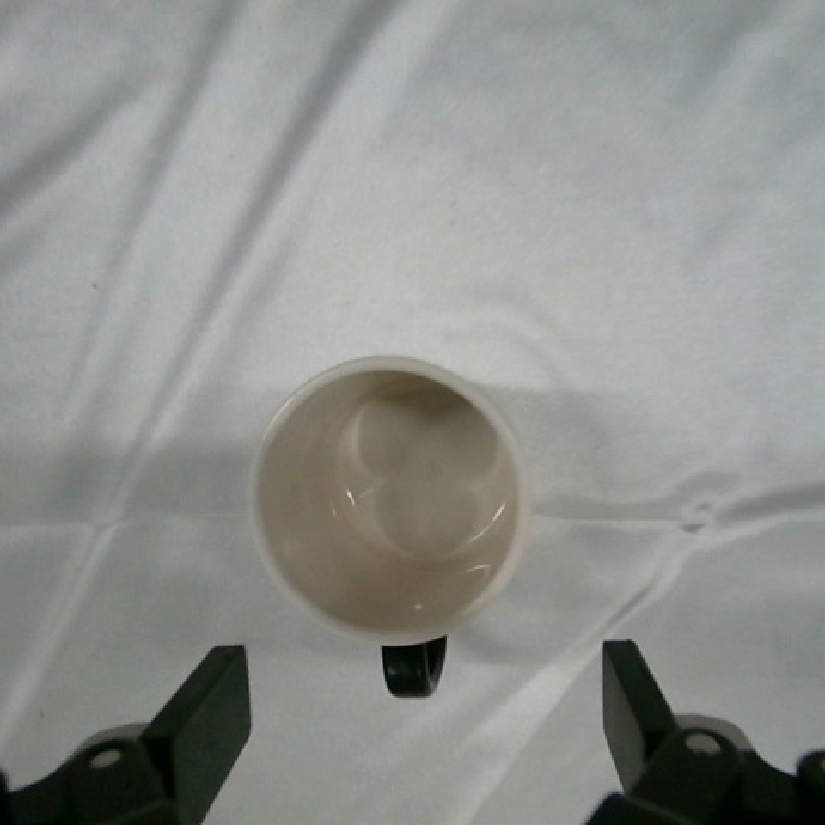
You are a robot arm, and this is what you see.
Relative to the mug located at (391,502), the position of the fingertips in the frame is lower.
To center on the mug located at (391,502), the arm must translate left.
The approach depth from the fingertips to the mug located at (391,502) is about 13.9 centimetres.
